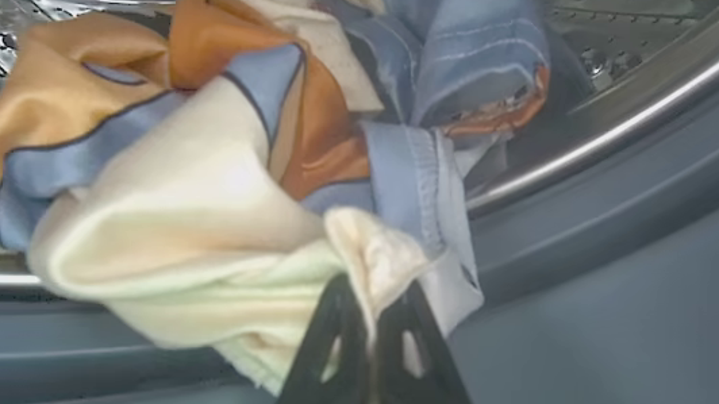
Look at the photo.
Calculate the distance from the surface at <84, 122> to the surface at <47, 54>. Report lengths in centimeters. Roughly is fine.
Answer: 2 centimeters
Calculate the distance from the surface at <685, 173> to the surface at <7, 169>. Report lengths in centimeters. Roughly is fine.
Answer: 15 centimeters
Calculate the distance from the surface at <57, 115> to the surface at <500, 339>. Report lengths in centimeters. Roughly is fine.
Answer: 10 centimeters
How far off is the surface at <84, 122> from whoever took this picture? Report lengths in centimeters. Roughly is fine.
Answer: 14 centimeters
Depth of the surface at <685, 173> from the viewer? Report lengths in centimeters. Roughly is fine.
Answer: 15 centimeters
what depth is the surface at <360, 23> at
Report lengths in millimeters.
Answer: 151 millimeters
